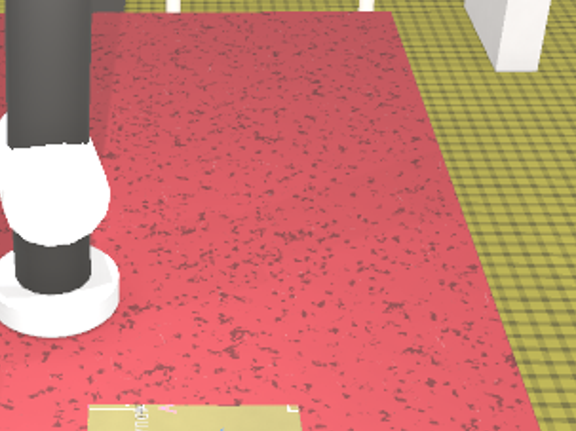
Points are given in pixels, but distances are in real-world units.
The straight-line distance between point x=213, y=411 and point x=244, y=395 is 17 centimeters.
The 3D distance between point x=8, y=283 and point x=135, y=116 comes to 45 centimeters.
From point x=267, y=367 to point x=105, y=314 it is 17 centimeters.
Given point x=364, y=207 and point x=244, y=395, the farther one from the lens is point x=364, y=207.
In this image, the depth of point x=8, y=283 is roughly 121 centimeters.
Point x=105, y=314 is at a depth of 122 centimeters.
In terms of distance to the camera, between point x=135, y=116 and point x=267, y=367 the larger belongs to point x=135, y=116.
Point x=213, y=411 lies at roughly 98 centimeters from the camera.
